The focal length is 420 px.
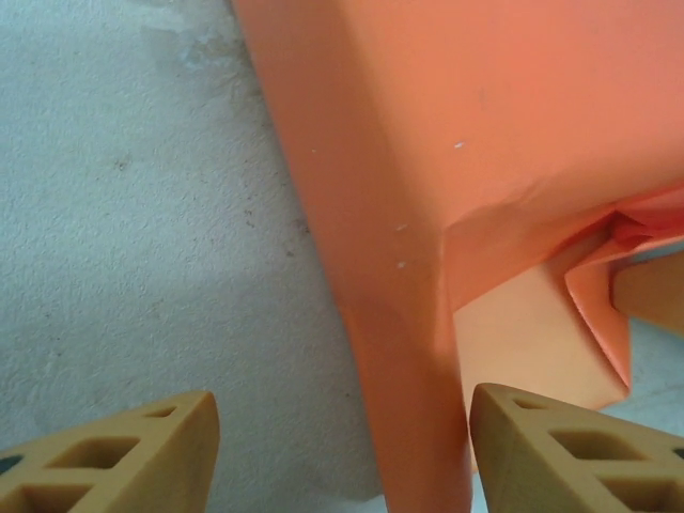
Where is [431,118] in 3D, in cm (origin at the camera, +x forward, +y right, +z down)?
(7.6, 1.7, -2.5)

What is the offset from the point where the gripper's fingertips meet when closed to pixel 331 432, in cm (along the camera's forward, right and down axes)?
(3.0, -0.3, 1.9)

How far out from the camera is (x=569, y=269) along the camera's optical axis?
0.519ft

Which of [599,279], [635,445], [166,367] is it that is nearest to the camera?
[635,445]

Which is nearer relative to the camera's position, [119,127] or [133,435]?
[133,435]

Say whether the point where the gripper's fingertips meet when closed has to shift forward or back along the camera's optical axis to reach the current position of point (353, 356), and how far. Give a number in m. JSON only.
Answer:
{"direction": "forward", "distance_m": 0.039}

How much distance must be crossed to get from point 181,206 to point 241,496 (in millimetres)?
86

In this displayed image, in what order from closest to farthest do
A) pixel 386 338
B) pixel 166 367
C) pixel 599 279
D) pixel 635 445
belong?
pixel 635 445
pixel 386 338
pixel 166 367
pixel 599 279

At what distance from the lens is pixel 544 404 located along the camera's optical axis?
3.11 inches

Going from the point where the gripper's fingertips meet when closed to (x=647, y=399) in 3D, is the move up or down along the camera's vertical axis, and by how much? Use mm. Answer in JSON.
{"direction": "down", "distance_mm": 23}

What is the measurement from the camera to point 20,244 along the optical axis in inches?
4.50

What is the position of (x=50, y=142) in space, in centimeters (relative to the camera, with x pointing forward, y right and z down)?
(12.4, -8.7, -3.4)

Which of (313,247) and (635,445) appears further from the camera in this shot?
(313,247)

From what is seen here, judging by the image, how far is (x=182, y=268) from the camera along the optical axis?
0.410 ft

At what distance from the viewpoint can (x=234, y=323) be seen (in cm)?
12.5

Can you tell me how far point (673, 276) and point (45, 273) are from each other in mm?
197

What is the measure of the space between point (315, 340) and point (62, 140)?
0.099 meters

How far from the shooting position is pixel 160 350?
0.117 m

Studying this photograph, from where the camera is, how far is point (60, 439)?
70 mm

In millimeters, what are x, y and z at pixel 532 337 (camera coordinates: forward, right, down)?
(153, 72, 31)

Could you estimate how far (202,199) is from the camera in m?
0.133

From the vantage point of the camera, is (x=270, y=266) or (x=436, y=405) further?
(x=270, y=266)

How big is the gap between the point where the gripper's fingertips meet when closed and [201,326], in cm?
5.1

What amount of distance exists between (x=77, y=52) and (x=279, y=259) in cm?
9.5

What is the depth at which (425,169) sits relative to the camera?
74mm
